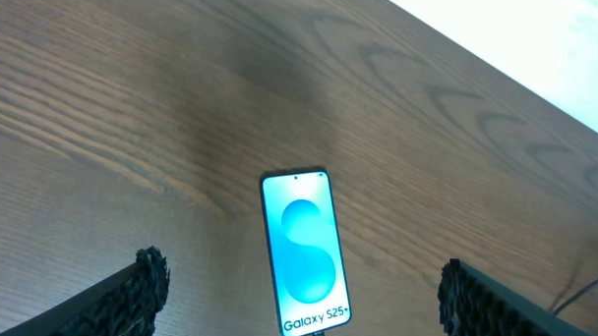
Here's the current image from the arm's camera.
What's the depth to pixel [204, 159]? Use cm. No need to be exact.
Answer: 31 centimetres.
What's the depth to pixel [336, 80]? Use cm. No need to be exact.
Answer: 38 centimetres.
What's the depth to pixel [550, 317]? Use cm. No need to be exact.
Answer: 6 centimetres.
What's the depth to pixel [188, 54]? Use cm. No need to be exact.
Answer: 33 centimetres.
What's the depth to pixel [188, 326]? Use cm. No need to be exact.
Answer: 28 centimetres.
